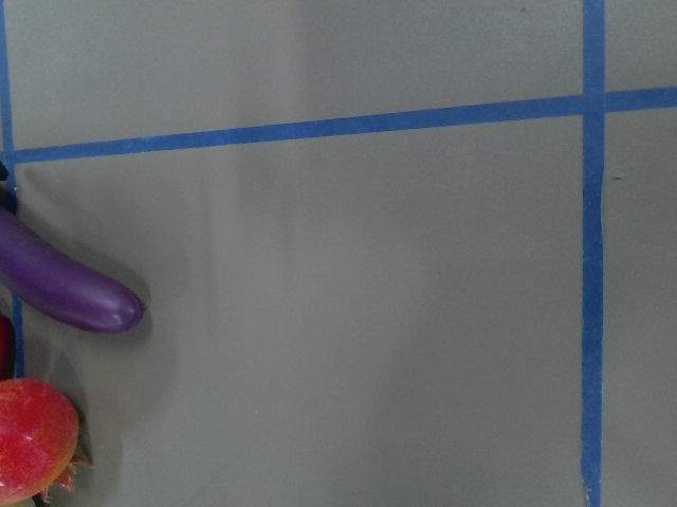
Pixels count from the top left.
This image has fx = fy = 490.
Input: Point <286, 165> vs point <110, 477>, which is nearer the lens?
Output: point <286, 165>
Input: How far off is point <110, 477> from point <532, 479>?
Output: about 28.8cm
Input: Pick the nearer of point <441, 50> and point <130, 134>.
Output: point <441, 50>
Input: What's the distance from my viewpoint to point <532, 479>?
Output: about 26.8cm
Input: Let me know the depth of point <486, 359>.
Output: about 27.1cm
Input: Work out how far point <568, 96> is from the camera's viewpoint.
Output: about 25.2cm
